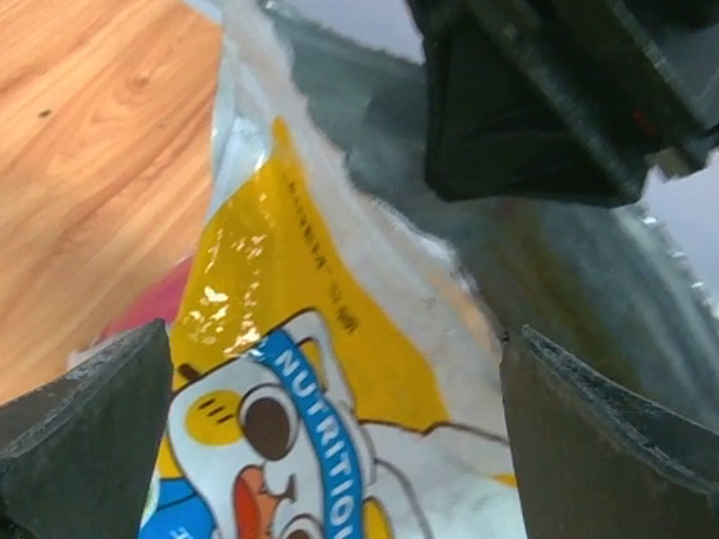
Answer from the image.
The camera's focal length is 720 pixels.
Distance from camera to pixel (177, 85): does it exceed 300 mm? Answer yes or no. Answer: yes
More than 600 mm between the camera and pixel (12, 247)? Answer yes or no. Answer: no
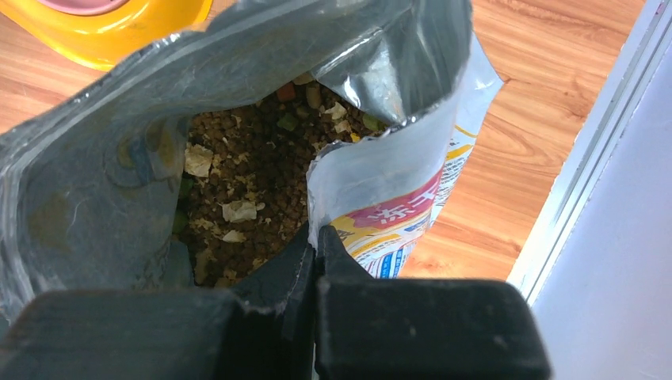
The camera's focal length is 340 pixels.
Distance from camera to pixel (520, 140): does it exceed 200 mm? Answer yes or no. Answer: yes
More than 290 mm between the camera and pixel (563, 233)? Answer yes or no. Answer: yes
